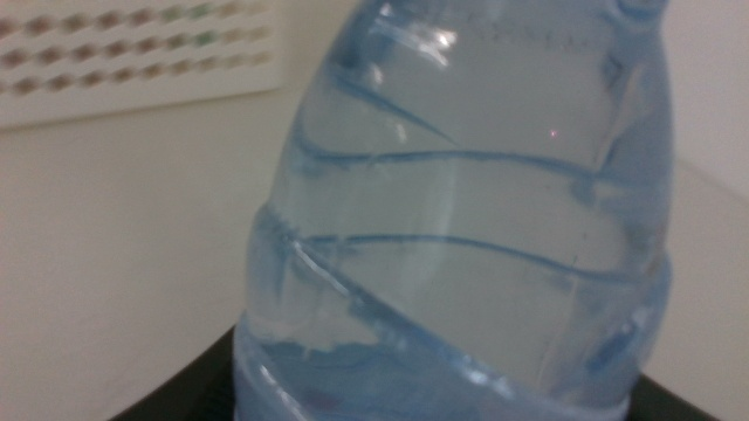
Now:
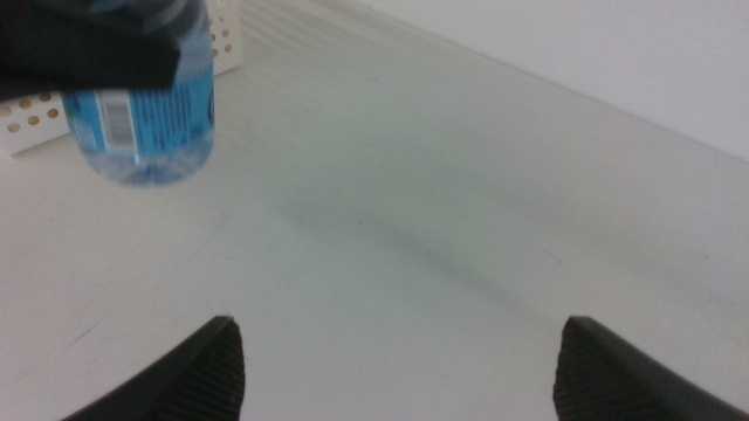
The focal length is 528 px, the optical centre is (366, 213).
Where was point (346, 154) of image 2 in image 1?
[406, 292]
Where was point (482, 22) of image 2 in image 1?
[694, 105]
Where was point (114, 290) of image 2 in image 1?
out of view
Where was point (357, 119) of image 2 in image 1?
[443, 222]
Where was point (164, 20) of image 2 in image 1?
moved
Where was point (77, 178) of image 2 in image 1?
out of view
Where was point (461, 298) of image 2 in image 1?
out of view
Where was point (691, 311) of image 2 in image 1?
out of view
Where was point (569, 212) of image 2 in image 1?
out of view
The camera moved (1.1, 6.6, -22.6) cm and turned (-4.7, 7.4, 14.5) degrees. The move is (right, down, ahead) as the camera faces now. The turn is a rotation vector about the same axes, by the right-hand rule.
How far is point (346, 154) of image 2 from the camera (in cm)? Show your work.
In image 1: (406, 292)
Lens distortion: small
With the camera's turn undone = (406, 292) rotated by (4.7, -7.4, -14.5) degrees = (351, 245)
Shift in y = 245 - 154 = 91 px
Pixels from centre = 245 - 213 = 32 px
Depth = (focal length * move down - pixels from centre * move ahead) / shift = (528 * 6.6 - 32 * (-22.6)) / 91 = (3484.8 - (-723.2)) / 91 = 4208 / 91 = 46.2 cm
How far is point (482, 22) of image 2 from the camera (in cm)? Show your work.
In image 1: (694, 105)
Lens distortion: small
With the camera's turn undone = (694, 105) rotated by (4.7, -7.4, -14.5) degrees = (573, 0)
Shift in x = 573 - 482 = 91 px
Pixels from centre = 573 - 366 = 207 px
Depth = (focal length * move right - pixels from centre * move ahead) / shift = (528 * 1.1 - 207 * (-22.6)) / 91 = (580.8 - (-4678.2)) / 91 = 5259 / 91 = 57.8 cm
